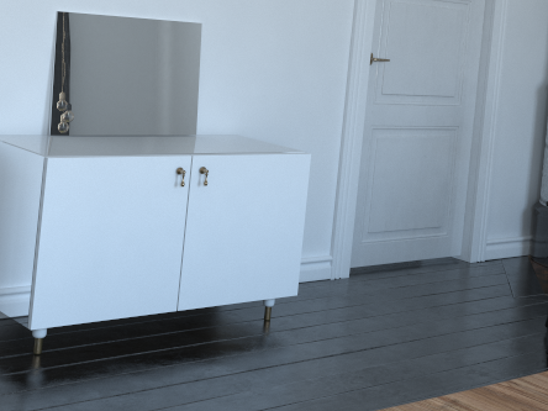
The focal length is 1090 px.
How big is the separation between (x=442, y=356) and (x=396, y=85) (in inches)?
69.3

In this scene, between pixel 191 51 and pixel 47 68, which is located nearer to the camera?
pixel 47 68

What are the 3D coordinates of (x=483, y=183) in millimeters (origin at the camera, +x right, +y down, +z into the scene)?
(1198, -119, 6229)

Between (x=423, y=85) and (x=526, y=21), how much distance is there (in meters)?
0.86

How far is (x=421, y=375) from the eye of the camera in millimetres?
4274

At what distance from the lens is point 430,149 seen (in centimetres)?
603

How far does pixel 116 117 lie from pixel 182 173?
56cm

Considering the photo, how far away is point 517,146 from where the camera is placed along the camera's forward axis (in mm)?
6404

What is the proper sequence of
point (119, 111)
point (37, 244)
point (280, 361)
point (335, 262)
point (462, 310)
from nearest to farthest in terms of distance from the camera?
1. point (37, 244)
2. point (280, 361)
3. point (119, 111)
4. point (462, 310)
5. point (335, 262)

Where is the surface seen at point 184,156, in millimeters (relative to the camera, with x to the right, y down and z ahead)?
(-346, -196, 4330)

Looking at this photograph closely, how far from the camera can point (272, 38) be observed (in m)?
5.16

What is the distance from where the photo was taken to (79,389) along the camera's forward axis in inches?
154

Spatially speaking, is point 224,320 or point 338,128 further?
point 338,128

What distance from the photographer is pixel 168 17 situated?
4803 millimetres

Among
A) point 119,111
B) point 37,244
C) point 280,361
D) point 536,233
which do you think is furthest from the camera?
point 536,233

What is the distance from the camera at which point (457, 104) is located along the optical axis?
6.10m

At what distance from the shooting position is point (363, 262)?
5879 mm

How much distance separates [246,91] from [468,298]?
1.52 meters

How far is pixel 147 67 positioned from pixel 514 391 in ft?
10.3

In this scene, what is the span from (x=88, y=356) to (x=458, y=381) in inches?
54.2

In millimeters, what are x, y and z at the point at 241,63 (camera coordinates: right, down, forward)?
(-155, -658, 5084)

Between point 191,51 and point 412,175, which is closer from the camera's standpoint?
point 191,51

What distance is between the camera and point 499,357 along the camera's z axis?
4565mm
